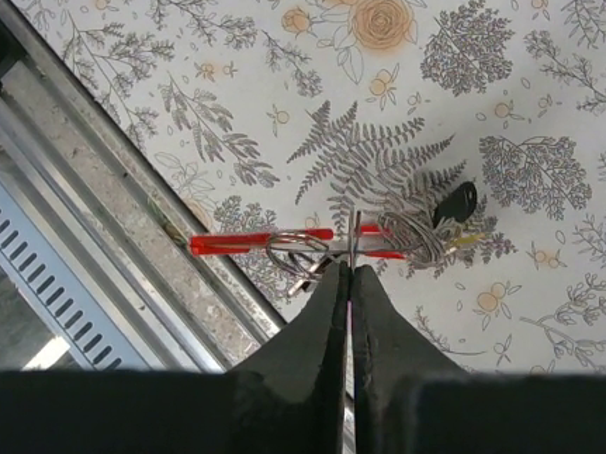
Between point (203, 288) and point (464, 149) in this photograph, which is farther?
point (203, 288)

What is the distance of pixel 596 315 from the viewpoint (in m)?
0.33

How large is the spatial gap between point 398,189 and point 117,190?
19.8cm

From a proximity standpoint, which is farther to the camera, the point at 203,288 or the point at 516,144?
the point at 203,288

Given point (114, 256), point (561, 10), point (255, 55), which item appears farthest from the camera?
point (114, 256)

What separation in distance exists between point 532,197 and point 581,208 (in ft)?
0.10

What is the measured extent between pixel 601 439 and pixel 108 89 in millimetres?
416

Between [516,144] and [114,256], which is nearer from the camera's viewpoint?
[516,144]

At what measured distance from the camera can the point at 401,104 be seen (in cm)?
35.3

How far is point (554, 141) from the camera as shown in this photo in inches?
13.06

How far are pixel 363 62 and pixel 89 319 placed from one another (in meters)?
0.26

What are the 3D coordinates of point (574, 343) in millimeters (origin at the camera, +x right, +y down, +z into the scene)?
(170, 73, 332)

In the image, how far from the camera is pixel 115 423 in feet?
0.11

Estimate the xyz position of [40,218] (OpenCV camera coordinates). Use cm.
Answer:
(-18.9, -0.7, 41.5)

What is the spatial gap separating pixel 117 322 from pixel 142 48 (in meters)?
0.19

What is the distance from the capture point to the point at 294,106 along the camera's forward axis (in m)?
0.37

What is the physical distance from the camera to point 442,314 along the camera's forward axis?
0.35 m

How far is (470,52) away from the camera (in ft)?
1.12

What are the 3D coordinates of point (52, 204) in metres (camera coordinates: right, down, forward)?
(-0.179, -0.017, 0.412)

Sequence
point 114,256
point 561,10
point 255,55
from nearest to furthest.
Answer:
point 561,10, point 255,55, point 114,256

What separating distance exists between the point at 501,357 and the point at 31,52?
0.39 m

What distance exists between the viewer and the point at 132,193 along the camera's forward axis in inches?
15.68

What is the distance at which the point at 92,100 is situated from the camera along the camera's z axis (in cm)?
40.9
